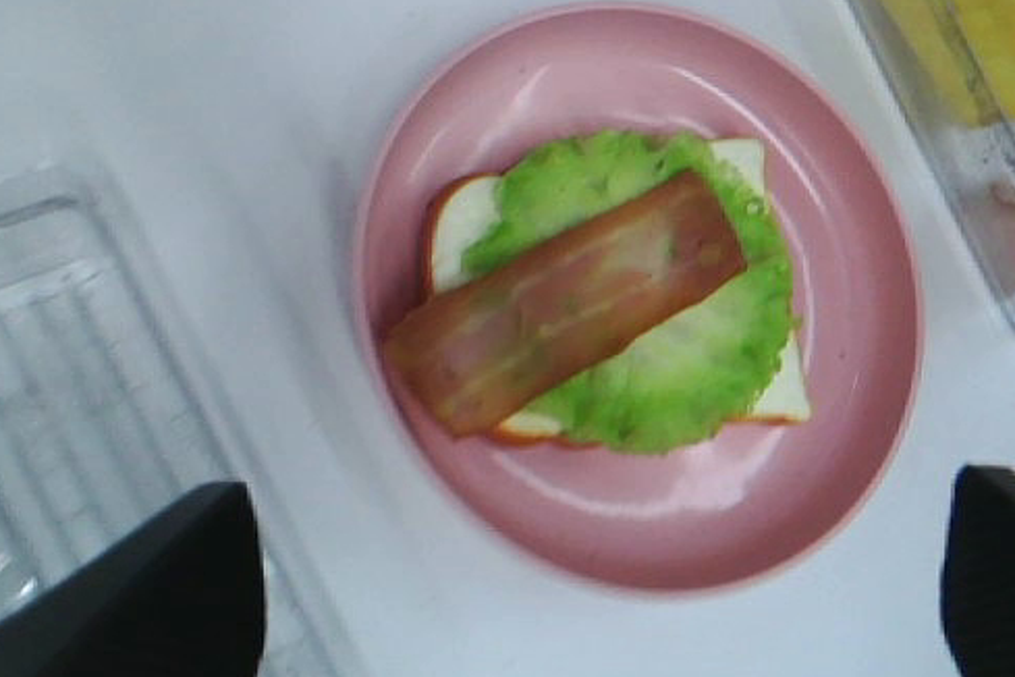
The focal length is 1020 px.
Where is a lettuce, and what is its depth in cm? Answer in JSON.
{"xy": [696, 372], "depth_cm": 35.1}
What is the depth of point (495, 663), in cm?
34.0
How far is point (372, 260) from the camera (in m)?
0.333
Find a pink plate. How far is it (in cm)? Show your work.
Pixel: (719, 509)
Opposite edges: (469, 50), (811, 543)
Size in the image = √((811 - 469)² + (543 - 50)²) = 600 px
Real size ≈ 20.6 cm
Depth = focal length × real size / size in the image = 1020 × 20.6 / 600 = 35.0 cm
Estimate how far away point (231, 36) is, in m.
0.345
